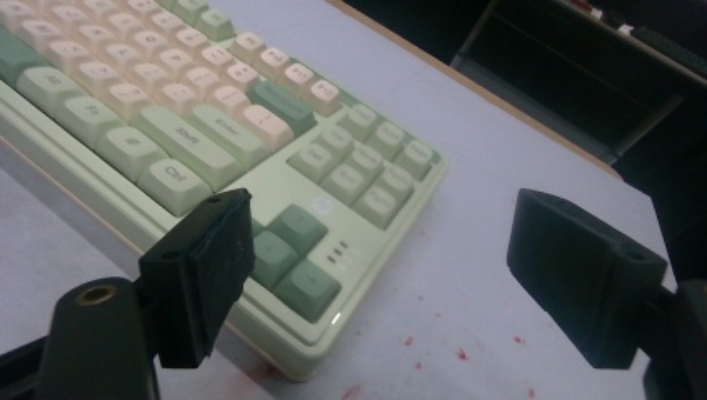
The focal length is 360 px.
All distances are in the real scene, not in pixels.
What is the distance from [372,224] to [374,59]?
0.837 feet

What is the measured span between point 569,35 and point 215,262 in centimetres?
162.8

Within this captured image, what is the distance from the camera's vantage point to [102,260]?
137 millimetres

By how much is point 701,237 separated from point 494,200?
1.071 m

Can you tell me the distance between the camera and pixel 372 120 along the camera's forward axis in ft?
0.671

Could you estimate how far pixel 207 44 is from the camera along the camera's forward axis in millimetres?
205

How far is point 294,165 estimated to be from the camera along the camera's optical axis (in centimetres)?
17.5

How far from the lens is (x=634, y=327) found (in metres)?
0.069

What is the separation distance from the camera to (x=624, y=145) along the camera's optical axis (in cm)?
141.7

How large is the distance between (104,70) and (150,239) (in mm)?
89

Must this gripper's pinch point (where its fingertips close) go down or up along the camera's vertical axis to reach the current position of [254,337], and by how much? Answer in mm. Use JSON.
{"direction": "down", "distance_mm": 42}

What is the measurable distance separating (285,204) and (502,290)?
0.447 ft

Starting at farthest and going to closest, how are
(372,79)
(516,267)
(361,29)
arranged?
(361,29) > (372,79) > (516,267)

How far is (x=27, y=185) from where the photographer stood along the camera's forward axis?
0.146 metres

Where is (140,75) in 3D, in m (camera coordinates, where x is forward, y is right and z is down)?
(0.171, -0.100, -0.059)

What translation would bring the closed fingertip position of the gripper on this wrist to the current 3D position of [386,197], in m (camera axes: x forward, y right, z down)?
(0.061, 0.007, -0.008)

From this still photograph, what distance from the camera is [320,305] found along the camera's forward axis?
0.427 feet

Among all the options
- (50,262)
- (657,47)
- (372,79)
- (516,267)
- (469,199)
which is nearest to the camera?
(516,267)

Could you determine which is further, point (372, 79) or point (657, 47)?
point (657, 47)

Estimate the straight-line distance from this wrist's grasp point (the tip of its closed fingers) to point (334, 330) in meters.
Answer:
0.047

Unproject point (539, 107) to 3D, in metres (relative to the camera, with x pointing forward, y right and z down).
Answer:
(1.494, 0.774, -0.383)

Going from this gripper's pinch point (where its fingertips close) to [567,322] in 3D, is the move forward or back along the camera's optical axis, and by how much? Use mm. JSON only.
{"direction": "back", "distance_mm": 33}

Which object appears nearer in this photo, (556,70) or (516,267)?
(516,267)

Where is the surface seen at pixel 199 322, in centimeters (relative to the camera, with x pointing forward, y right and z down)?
(6.8, -2.9, 2.3)

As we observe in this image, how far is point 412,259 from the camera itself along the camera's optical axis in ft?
0.655

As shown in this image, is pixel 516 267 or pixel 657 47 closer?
pixel 516 267

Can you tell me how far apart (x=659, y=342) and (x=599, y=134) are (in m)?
1.687
